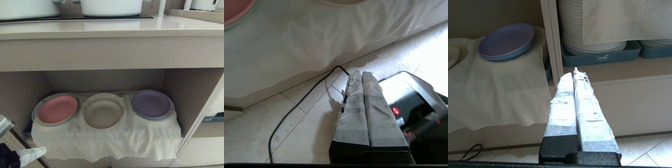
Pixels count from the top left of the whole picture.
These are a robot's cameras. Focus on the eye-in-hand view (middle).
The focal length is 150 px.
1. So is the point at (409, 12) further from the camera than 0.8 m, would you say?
No.
